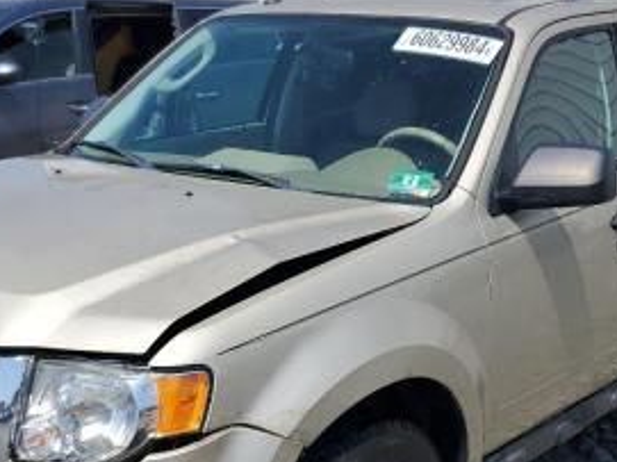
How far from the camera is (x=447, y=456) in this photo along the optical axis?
328 cm

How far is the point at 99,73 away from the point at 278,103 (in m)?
4.97

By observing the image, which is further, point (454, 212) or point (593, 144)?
point (593, 144)

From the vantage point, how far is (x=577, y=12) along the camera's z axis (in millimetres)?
3961

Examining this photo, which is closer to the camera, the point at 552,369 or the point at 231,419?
the point at 231,419

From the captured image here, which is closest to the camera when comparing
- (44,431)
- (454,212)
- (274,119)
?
(44,431)

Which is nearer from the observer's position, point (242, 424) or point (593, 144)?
point (242, 424)

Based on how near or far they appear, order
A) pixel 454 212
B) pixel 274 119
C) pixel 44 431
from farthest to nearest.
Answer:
pixel 274 119 > pixel 454 212 > pixel 44 431

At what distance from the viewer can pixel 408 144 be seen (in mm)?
3464

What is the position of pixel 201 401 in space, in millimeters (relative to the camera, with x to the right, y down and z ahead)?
(-225, 359, 2414)

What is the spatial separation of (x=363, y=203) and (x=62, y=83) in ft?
17.6

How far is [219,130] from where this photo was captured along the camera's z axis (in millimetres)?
3829

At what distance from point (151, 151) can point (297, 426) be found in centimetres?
154

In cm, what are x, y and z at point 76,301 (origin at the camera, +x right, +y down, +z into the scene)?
(-50, 15, 248)

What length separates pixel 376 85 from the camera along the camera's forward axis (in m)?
3.68

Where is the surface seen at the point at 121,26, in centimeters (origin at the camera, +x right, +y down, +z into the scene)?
(-140, -153, 872)

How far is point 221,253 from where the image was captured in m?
2.71

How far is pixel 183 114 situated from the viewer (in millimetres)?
3981

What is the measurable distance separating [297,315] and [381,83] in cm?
125

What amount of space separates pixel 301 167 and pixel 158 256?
3.00 feet

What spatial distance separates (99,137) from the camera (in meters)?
4.04

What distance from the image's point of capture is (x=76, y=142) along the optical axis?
4.05 metres

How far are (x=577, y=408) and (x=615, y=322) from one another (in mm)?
323
